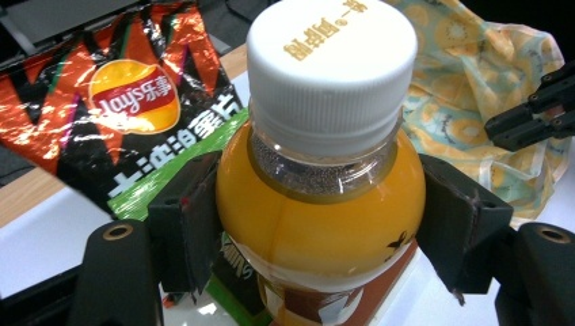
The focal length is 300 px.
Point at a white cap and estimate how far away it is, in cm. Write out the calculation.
Location: (332, 48)
Opposite edges: (250, 78), (410, 78)
Span in the image = 410 - 250 = 160 px
Physical span: about 3.0 cm
Depth = focal length * physical span / span in the image = 300 * 3.0 / 160 = 5.6 cm
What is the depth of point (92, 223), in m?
0.305
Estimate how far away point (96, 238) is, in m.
0.065
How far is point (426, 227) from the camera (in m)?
0.089
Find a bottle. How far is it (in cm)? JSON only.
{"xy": [320, 184], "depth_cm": 6.8}
